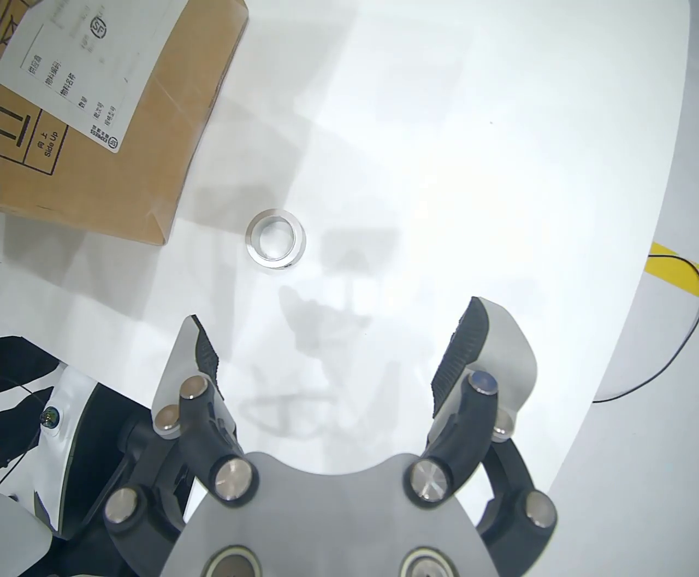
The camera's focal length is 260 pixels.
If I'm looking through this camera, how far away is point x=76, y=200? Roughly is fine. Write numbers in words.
sixteen centimetres

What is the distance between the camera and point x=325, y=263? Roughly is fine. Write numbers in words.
twenty-three centimetres

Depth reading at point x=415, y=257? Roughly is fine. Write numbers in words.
twenty-three centimetres

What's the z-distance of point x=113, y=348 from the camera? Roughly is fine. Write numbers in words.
twenty-five centimetres

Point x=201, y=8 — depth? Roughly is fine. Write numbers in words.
twenty centimetres

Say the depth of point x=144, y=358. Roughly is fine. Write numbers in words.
twenty-five centimetres

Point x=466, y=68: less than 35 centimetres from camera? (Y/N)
Y

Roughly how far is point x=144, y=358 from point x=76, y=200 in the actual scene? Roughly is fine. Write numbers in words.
fifteen centimetres

